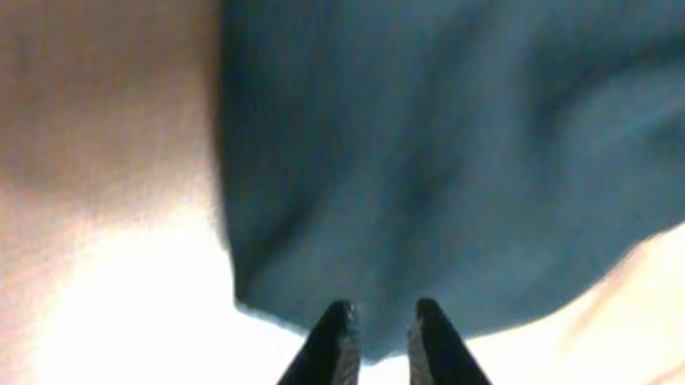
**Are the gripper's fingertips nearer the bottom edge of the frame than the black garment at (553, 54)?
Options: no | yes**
yes

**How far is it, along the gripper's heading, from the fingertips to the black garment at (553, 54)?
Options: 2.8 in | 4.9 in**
4.9 in

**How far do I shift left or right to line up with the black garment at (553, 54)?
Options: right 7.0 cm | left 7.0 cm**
right 7.0 cm

